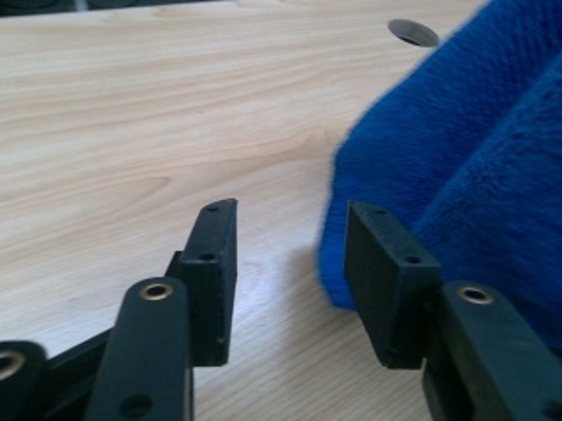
the depth at the spot at pixel (271, 235)?
(A) 0.185 metres
(B) 0.375 metres
(C) 0.759 metres
A
Which is closest to the camera between the spot at pixel (99, 57) and the spot at pixel (11, 235)?
(A) the spot at pixel (11, 235)
(B) the spot at pixel (99, 57)
A
Which is the closer of the two, the spot at pixel (417, 272) or the spot at pixel (90, 193)?
(A) the spot at pixel (90, 193)
(B) the spot at pixel (417, 272)
B
From the camera, how far is the spot at pixel (325, 346)?
(A) 0.157 metres
(B) 0.697 metres
(C) 0.075 metres
(D) 0.331 metres
A
distance from camera to the spot at pixel (143, 244)?
(A) 0.341 metres
(B) 0.167 metres
B
If you stretched a string from the spot at pixel (99, 57) straight to the spot at pixel (90, 193), how long would it be?
(A) 0.187 metres
(B) 0.118 metres
B
Please determine how far apart the spot at pixel (143, 244) and the spot at pixel (417, 272) are.
(A) 0.127 metres
(B) 0.055 metres
(C) 0.084 metres
A
